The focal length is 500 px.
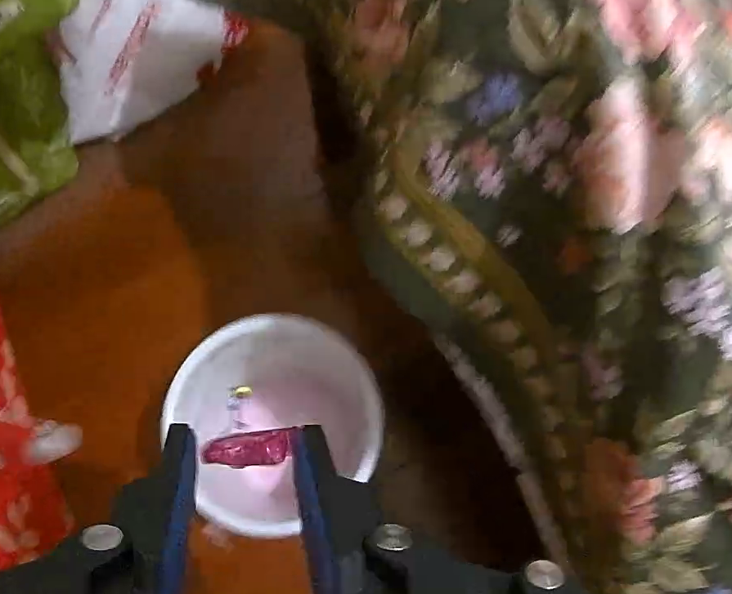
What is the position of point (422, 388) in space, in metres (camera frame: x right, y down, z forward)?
(0.071, 0.109, 0.604)

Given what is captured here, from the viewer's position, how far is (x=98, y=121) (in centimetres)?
67.2

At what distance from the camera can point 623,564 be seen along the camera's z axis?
8.19 inches

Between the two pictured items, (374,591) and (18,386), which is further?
(18,386)

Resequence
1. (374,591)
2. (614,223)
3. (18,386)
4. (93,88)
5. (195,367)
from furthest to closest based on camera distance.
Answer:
(93,88), (18,386), (195,367), (614,223), (374,591)

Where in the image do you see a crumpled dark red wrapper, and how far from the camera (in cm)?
(245,453), 12.2 cm

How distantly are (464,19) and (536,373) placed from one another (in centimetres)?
18.0

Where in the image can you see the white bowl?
(319, 367)

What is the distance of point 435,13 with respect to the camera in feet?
0.692

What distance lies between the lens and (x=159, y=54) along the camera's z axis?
64.0 cm

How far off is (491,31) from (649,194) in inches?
3.69

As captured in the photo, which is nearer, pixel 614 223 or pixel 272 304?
pixel 614 223

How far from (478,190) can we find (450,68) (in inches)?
2.33

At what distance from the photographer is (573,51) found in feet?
0.582

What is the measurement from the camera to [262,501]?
20.39 inches

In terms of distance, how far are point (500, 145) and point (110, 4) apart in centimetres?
62.3

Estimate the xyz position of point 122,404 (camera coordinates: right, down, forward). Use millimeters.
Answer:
(-310, 141, 585)

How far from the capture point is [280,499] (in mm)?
521

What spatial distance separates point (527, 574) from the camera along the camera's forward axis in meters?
0.072
